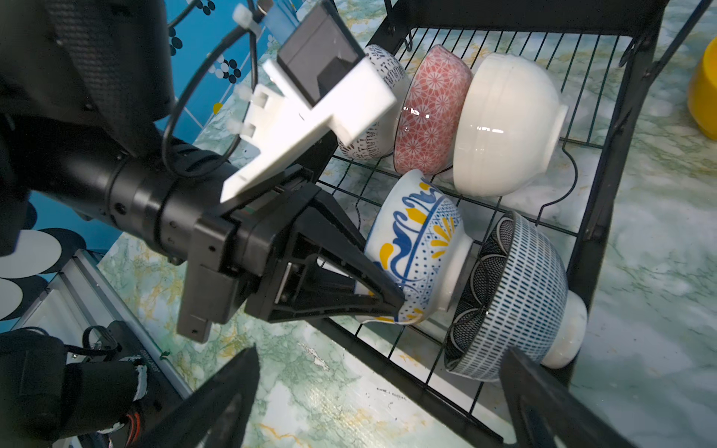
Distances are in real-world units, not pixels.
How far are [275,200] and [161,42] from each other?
81 millimetres

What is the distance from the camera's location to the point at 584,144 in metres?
0.251

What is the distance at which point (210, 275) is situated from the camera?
4.30 inches

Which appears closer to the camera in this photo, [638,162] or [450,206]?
[450,206]

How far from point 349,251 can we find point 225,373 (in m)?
0.079

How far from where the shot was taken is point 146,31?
10.5 cm

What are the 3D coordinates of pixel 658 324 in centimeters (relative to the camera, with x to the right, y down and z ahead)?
(22.6, 7.9, 19.7)

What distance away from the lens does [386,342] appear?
9.57 inches

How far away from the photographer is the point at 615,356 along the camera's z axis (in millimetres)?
197

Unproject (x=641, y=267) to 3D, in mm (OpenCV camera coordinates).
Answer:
(231, 39, 215)

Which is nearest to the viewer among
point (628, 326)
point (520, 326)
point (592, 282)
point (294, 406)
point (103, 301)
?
point (520, 326)

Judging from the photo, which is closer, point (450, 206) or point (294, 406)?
point (450, 206)

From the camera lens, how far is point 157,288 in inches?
13.96

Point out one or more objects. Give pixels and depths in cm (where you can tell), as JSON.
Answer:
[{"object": "blue-yellow patterned bowl", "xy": [418, 240], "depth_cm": 15.4}, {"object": "pink-red bowl", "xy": [430, 113], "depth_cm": 20.6}, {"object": "cream-white bowl", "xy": [508, 123], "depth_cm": 18.3}, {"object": "dark navy bowl", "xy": [515, 295], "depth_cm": 13.5}, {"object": "black-and-white patterned bowl", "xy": [392, 79]}]

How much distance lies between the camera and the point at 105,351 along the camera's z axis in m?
0.311

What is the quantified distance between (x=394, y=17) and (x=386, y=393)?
42.7 cm

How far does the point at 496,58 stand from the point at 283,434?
36.0cm

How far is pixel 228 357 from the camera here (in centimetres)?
28.4
